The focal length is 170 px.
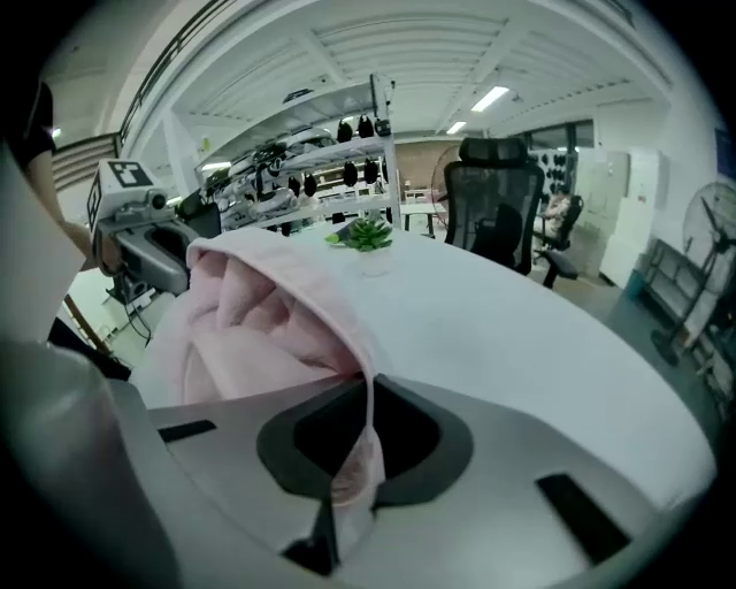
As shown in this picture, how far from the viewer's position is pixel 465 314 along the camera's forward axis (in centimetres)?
17.5

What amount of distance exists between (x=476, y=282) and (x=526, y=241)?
30.42 inches

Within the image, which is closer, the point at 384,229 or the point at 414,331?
the point at 414,331

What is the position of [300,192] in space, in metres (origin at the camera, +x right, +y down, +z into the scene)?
(-0.774, -1.116, 1.707)

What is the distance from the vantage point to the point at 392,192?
1.058 meters

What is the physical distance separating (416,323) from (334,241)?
31.1 centimetres

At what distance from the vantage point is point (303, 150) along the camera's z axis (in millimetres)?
972

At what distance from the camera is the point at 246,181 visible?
1121mm

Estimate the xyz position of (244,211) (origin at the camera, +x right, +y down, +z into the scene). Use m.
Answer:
(-1.246, -0.807, 1.406)

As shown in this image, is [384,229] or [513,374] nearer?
[513,374]

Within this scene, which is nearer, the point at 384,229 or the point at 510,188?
the point at 384,229

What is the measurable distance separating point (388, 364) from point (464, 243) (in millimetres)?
952

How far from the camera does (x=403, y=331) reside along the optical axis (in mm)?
170

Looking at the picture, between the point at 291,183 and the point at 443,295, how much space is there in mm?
2115

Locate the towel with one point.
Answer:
[276, 311]

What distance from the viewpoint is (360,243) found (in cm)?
23.7

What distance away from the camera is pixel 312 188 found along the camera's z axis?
1.626 meters

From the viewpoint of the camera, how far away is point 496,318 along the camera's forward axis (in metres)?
0.162
